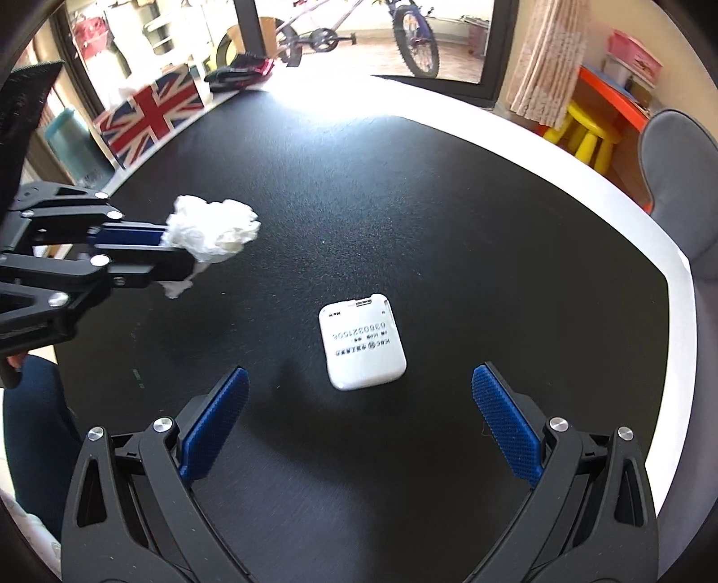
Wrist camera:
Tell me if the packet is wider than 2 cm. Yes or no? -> yes
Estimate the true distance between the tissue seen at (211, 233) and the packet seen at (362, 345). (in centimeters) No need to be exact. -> The distance is about 9 cm.
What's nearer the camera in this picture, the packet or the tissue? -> The tissue is nearer.
